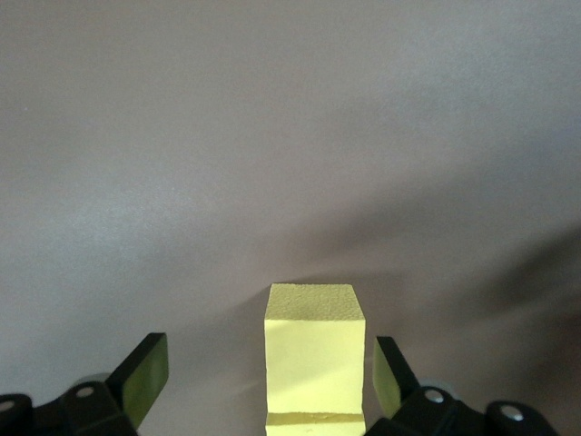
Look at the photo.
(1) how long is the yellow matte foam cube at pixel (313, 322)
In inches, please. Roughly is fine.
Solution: The actual length of the yellow matte foam cube at pixel (313, 322) is close to 3 inches.
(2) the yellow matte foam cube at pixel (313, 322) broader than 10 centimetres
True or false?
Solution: False.
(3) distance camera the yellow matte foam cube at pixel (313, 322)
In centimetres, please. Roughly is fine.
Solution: The yellow matte foam cube at pixel (313, 322) has a depth from the camera of 21 centimetres.
